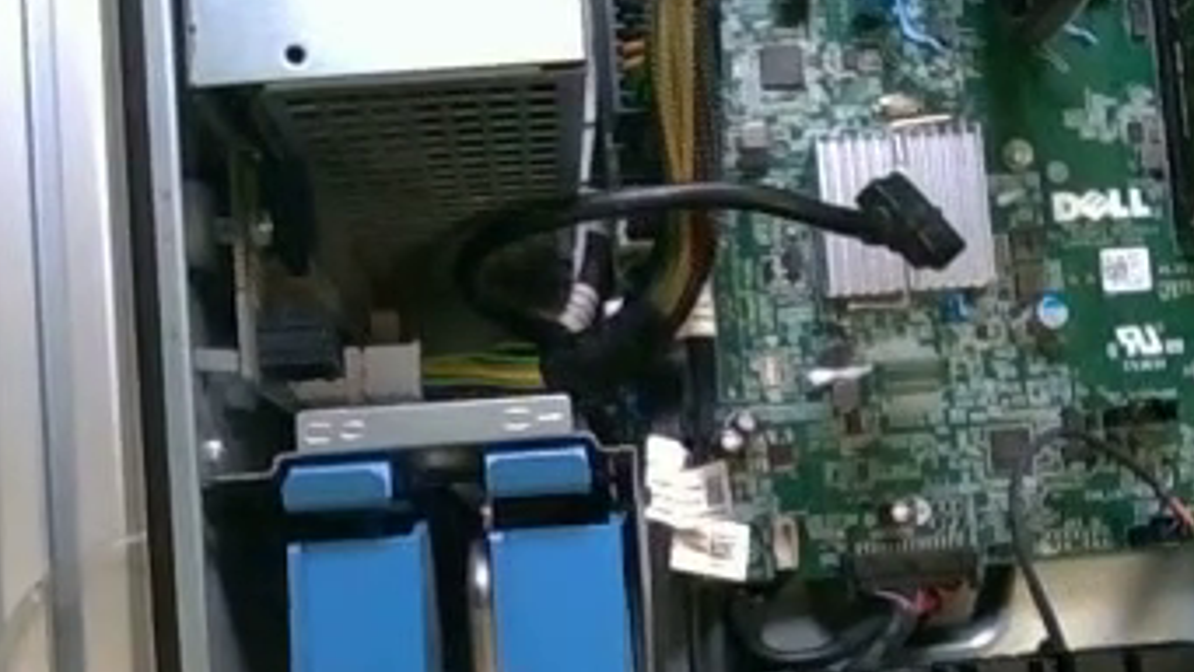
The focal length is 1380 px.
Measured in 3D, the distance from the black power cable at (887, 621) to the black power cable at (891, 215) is 11 centimeters.
